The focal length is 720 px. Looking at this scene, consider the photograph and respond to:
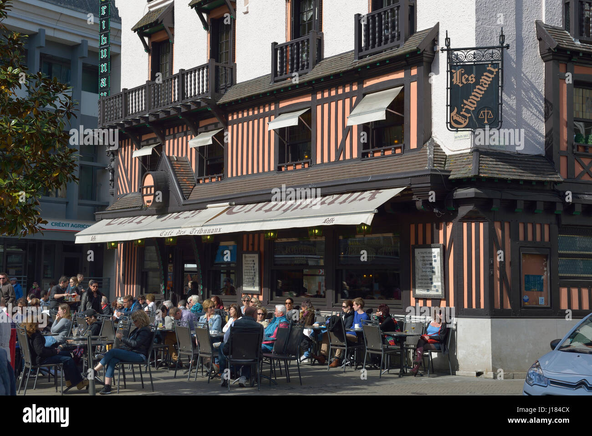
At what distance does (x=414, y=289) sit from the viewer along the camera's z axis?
49.7 feet

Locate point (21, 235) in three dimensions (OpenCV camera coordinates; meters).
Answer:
(-4.17, 0.26, 10.99)

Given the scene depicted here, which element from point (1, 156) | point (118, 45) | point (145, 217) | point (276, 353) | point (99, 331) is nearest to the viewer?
point (1, 156)

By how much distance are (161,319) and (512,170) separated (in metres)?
8.12

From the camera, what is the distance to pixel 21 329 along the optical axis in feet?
37.7

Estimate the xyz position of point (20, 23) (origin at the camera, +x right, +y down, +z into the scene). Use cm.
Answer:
(-1166, -826, 3069)

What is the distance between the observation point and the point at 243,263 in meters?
20.0

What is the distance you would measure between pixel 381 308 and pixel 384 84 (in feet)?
16.4

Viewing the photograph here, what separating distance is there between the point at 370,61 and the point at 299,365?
22.2 ft

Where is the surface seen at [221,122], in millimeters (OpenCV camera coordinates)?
(-2142, -2751, 20844)

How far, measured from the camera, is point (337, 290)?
56.3ft

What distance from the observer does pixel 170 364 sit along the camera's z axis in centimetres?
1498

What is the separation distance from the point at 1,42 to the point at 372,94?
805 cm

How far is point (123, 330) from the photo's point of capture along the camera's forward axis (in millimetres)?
13367

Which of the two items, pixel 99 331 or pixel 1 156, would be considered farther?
pixel 99 331

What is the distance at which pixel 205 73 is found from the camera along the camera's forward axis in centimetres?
2097

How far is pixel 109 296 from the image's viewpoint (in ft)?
100

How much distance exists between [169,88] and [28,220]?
40.6 feet

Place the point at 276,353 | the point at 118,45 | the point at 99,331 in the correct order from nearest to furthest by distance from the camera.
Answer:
the point at 276,353 < the point at 99,331 < the point at 118,45

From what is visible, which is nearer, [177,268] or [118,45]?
[177,268]

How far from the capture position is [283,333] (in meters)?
12.6

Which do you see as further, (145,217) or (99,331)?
(145,217)

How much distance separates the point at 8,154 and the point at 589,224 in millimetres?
11312
